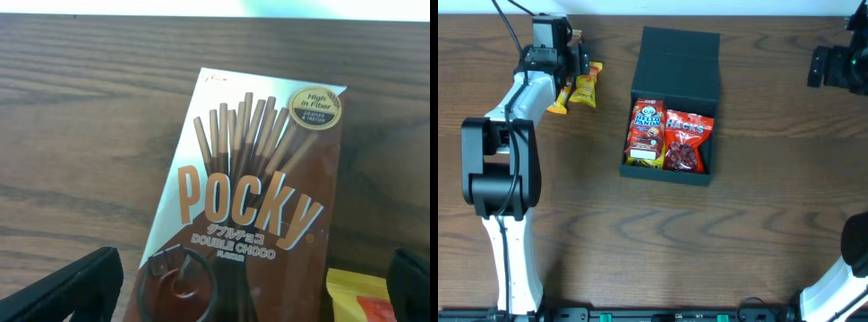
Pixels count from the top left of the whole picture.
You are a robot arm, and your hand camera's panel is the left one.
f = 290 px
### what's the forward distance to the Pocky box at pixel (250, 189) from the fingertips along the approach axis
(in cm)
3.7 cm

